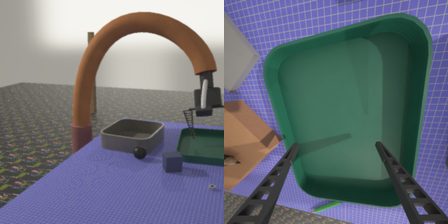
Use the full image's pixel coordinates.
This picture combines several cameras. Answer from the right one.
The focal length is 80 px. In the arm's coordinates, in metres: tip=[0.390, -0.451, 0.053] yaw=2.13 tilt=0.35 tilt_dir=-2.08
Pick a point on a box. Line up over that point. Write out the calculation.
Box: pixel (245, 141)
Where the gripper would land: (340, 132)
Error right in the picture: about -0.179 m
Error up in the picture: about -0.018 m
Picture right, in the arm's axes = (cos(yaw), sin(yaw)) = (cos(2.13), sin(2.13)) = (-0.531, 0.848)
Picture up, in the arm's axes = (-sin(yaw), cos(yaw)) = (-0.848, -0.531)
Move = error right * picture right + error up * picture up = -0.179 * (-0.531, 0.848) + (-0.018) * (-0.848, -0.531) = (0.110, -0.142) m
Target = tip + move = (0.390, -0.451) + (0.110, -0.142) = (0.500, -0.593) m
Distance to move = sqrt(0.110^2 + (-0.142)^2) = 0.180 m
Lined up to begin with (within 0.02 m)? 0.180 >= 0.02, so no
